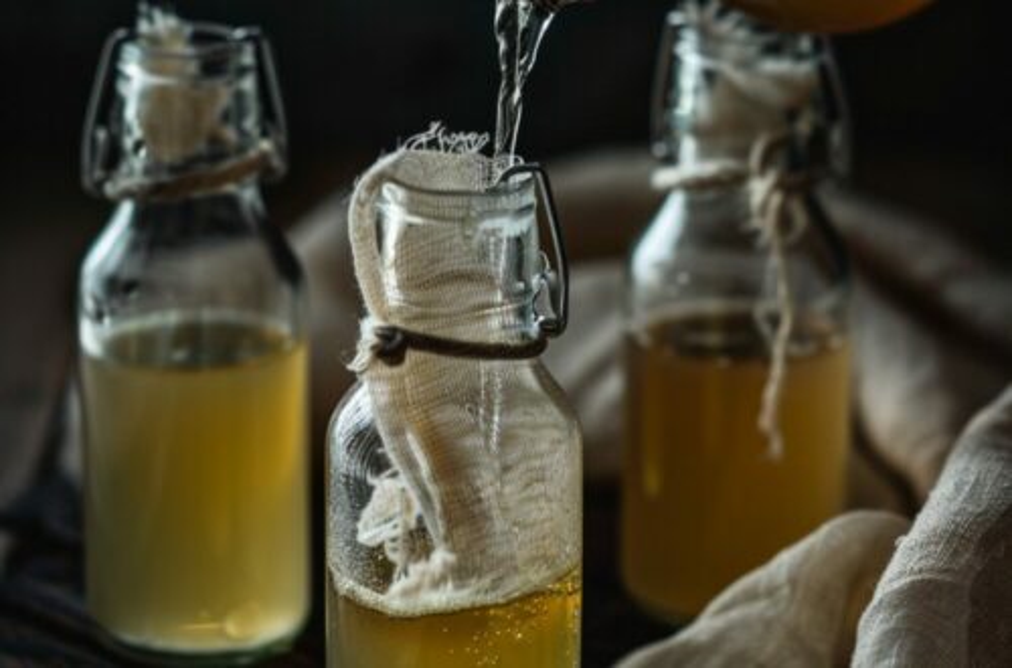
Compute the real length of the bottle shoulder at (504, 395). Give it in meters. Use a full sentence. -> Tip to tip, the bottle shoulder at (504, 395) measures about 0.061 meters.
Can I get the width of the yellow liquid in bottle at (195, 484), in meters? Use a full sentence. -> The breadth of the yellow liquid in bottle at (195, 484) is about 0.064 meters.
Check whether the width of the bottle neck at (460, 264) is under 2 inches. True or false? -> True.
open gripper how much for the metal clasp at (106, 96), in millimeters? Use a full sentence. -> A grasp on the metal clasp at (106, 96) requires a jaw opening of about 58 millimeters.
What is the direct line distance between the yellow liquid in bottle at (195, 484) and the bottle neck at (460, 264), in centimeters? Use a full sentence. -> Between the yellow liquid in bottle at (195, 484) and the bottle neck at (460, 264), the distance is 16.4 centimeters.
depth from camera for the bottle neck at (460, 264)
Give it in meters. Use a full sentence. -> The bottle neck at (460, 264) sits 0.718 meters from the camera.
